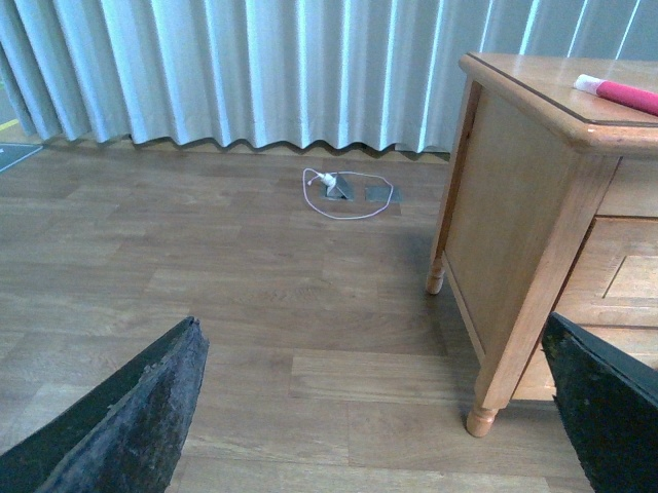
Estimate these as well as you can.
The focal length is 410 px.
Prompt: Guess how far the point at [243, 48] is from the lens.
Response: roughly 146.4cm

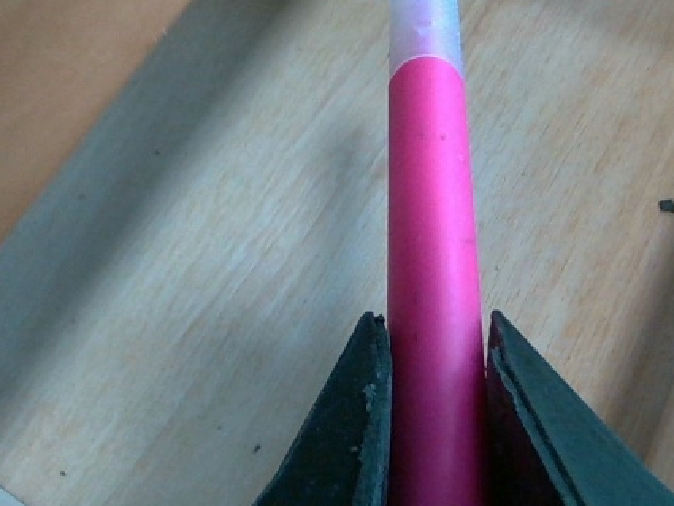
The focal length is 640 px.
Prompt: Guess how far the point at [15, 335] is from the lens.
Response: roughly 22.7cm

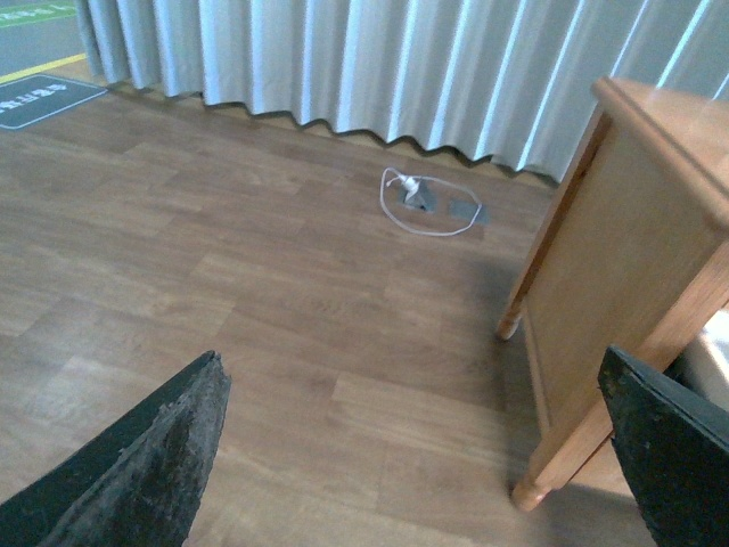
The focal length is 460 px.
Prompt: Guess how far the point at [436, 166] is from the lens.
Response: roughly 164.5cm

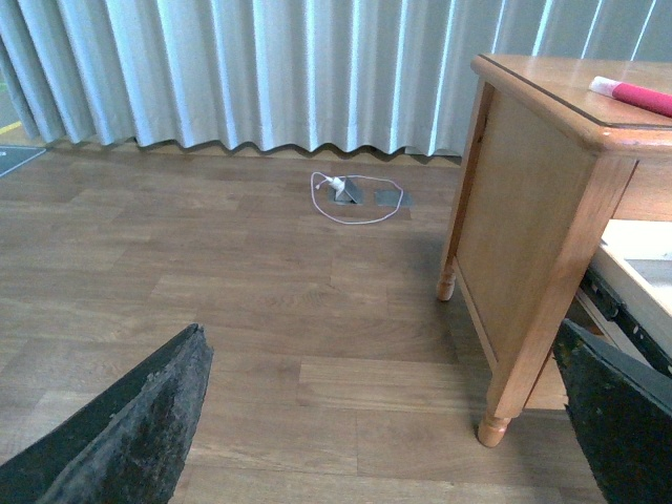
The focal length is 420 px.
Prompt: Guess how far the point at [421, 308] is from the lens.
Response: roughly 95.4cm

